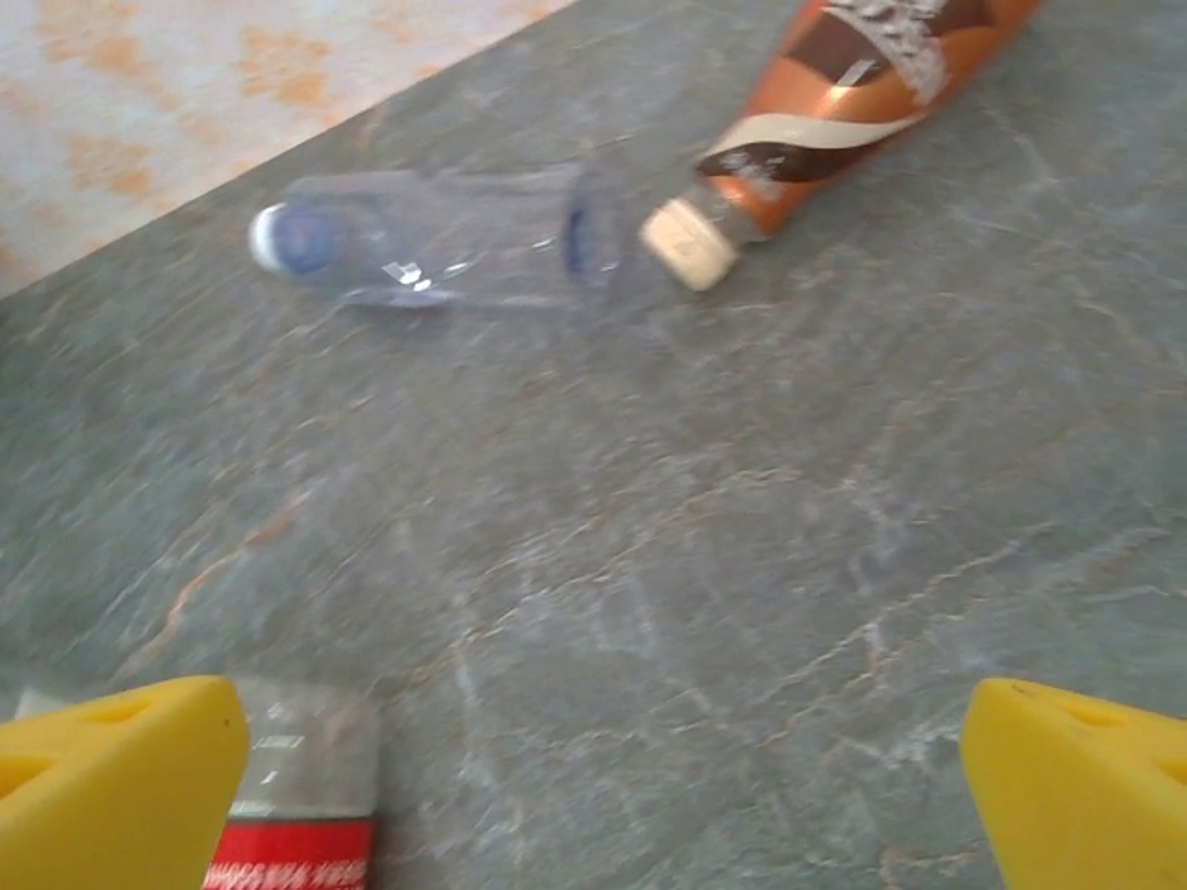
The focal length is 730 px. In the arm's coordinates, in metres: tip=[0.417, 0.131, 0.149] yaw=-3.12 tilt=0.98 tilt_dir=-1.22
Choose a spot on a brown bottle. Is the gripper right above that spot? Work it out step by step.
Brown bottle: pixel (865, 86)
Where the gripper would land: (805, 752)
Gap right in the picture ≈ 0.050 m
Gap up in the picture ≈ 0.188 m
Picture right, in the arm's axes = (cos(yaw), sin(yaw)) = (cos(-3.12), sin(-3.12)) = (-1.000, -0.022)
Picture up, in the arm's axes = (-sin(yaw), cos(yaw)) = (0.022, -1.000)
Move = gap right × picture right + gap up × picture up = 0.050 × (-1.000, -0.022) + 0.188 × (0.022, -1.000) = (-0.046, -0.189) m
Goal = tip + move = (0.417, 0.131) + (-0.046, -0.189) = (0.371, -0.058) m
Distance to move = √((-0.046)² + (-0.189)²) = 0.195 m
Lined up (within 0.02 m)? 0.195 ≥ 0.02, so no
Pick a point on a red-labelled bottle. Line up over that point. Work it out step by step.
Red-labelled bottle: pixel (295, 800)
Where the gripper would land: (805, 752)
Gap right in the picture ≈ -0.138 m
Gap up in the picture ≈ -0.012 m
Picture right, in the arm's axes = (cos(yaw), sin(yaw)) = (cos(-3.12), sin(-3.12)) = (-1.000, -0.022)
Picture up, in the arm's axes = (-sin(yaw), cos(yaw)) = (0.022, -1.000)
Move = gap right × picture right + gap up × picture up = -0.138 × (-1.000, -0.022) + (-0.012) × (0.022, -1.000) = (0.138, 0.015) m
Goal = tip + move = (0.417, 0.131) + (0.138, 0.015) = (0.555, 0.146) m
Distance to move = √(0.138² + 0.015²) = 0.139 m
Already lined up (within 0.02 m)? 0.139 ≥ 0.02, so no
